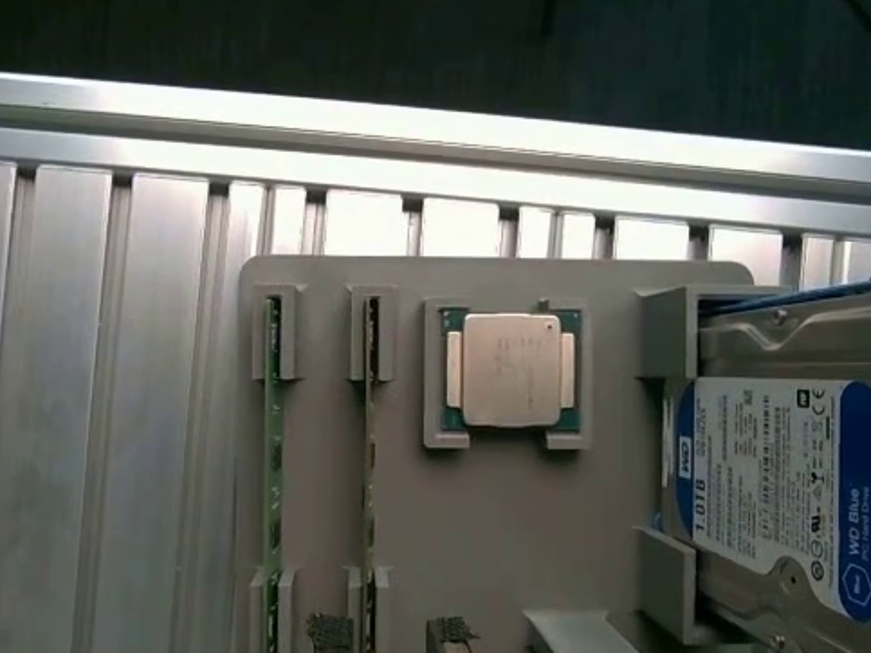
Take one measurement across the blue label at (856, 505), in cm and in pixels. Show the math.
Actual size ~ 5.8 cm
Edge pixels: (856, 383), (856, 619)
Apparent size = 619 - 383 = 236 px
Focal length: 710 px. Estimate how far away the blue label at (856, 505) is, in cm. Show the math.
Depth = focal length * actual size / apparent size = 710 * 5.8 / 236 = 17.4 cm
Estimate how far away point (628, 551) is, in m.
0.285
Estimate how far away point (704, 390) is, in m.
0.247
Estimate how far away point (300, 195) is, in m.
0.291
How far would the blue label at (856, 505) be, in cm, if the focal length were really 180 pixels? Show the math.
Depth = focal length * actual size / apparent size = 180 * 5.8 / 236 = 4.4 cm
